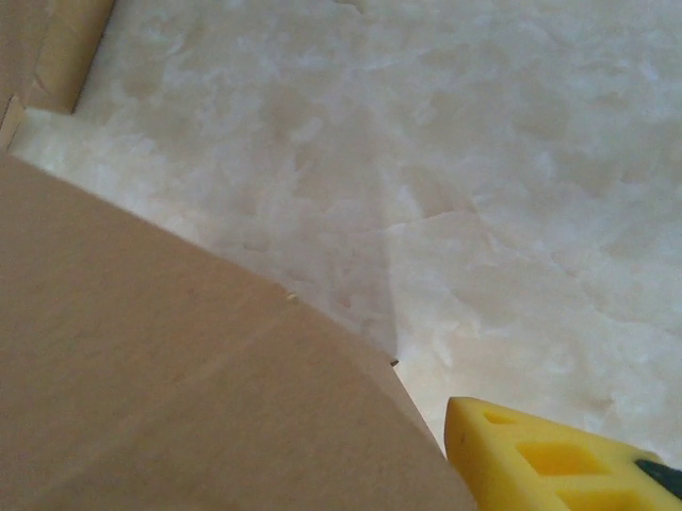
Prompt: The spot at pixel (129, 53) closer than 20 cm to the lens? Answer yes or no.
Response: No.

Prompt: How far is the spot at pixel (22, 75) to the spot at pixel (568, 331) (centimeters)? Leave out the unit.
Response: 48.0

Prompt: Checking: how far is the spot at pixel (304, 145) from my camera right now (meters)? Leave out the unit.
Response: 0.295

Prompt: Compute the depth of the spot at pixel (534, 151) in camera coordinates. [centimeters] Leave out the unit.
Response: 25.7

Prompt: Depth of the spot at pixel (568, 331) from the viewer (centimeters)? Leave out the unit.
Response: 23.4

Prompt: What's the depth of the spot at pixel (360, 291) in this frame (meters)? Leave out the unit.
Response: 0.266

